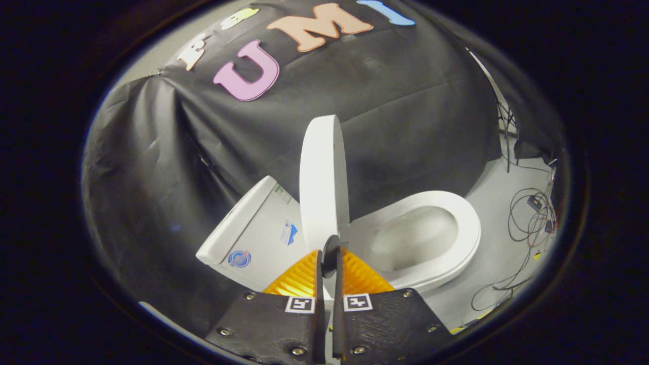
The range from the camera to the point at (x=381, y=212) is 517 mm.
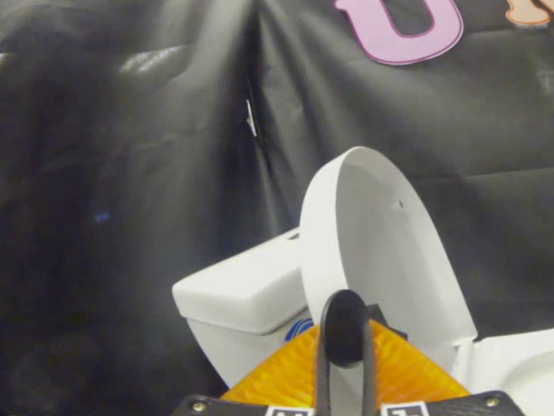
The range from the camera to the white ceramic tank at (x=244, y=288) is 196 mm.
